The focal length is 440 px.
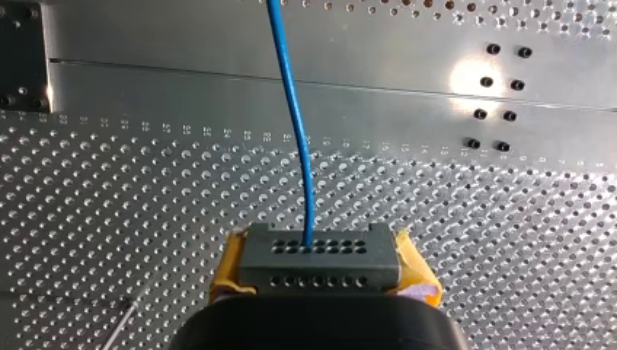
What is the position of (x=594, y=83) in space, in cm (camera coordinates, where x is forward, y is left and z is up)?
(42.3, -27.4, 10.0)

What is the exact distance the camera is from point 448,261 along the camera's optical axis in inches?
18.96

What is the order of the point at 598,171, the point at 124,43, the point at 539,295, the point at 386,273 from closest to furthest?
the point at 386,273 < the point at 124,43 < the point at 598,171 < the point at 539,295

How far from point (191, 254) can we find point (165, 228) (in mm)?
40

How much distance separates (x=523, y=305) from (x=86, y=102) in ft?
1.677

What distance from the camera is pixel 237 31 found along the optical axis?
407 millimetres

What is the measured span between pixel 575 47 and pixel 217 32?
335 mm

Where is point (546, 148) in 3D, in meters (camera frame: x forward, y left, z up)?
(0.443, -0.237, 0.039)

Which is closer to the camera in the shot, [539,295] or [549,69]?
[549,69]

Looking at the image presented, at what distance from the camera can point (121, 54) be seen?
41.3 centimetres

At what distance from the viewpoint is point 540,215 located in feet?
1.527

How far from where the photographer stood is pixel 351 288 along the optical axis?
4.32 inches

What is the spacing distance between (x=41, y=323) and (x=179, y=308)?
0.160 metres

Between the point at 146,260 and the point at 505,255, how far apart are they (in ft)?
1.285

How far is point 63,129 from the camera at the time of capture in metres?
0.434

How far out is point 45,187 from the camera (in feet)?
1.484

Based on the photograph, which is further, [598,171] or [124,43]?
[598,171]

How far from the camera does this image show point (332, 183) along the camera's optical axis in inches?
17.82

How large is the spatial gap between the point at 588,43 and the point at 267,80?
1.000 ft

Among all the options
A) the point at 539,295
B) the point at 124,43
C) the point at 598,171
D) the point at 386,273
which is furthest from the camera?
the point at 539,295

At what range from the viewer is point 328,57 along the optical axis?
1.361 feet

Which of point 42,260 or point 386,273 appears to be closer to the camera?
point 386,273

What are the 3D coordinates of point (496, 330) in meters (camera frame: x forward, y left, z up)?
(0.510, -0.216, -0.165)
